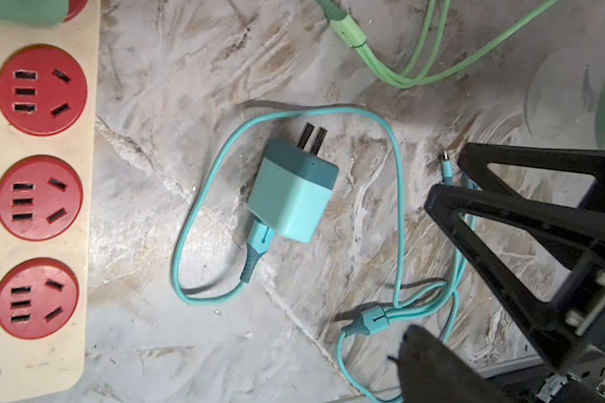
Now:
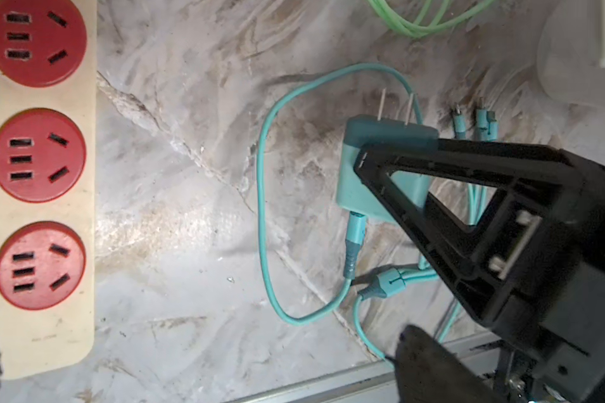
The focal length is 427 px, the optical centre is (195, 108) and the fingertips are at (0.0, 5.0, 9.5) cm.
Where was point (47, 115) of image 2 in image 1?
[49, 161]
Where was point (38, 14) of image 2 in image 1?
[44, 72]
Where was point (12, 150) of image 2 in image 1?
[15, 193]
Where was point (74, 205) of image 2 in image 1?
[70, 244]
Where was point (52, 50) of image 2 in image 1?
[56, 104]
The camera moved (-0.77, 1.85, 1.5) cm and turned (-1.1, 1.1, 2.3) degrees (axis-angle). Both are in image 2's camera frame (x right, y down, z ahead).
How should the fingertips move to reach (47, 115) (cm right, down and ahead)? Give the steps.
Match in image 1: (49, 161)
Lens distortion: small
Corrected for the turn = (49, 161) rotated by (1.1, -1.1, -2.3) degrees = (42, 159)
Parallax in y = 159 - 115 = 44 px
Pixels from centre = 159 - 108 = 51 px
Depth = (focal length * move down - pixels from centre * move ahead) / parallax = (427 * 1.85 - 51 * 1.5) / 44 = (789.95 - 76.5) / 44 = 713.45 / 44 = 16.2 cm
Right of the camera = (x - centre x) * depth / focal length = (47 - 195) * 16.2 / 427 = -5.6 cm
Down from the camera = (y - centre y) * depth / focal length = (115 - 108) * 16.2 / 427 = 0.3 cm
Offset = (right, down, depth) - fingertips = (-5.6, 0.3, 16.2) - (0.0, 5.0, 9.5) = (-5.6, -4.7, 6.7) cm
Between the fingers? no
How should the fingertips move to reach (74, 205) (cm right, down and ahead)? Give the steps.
Match in image 1: (70, 244)
Lens distortion: small, but non-square pixels can throw off triangulation
Depth by eye ~ 18.2 cm
Right of the camera ~ -5.2 cm
Down from the camera ~ 3.9 cm
Offset = (right, down, depth) - fingertips = (-5.2, 3.9, 18.2) - (0.0, 5.0, 9.5) = (-5.2, -1.1, 8.7) cm
Between the fingers? no
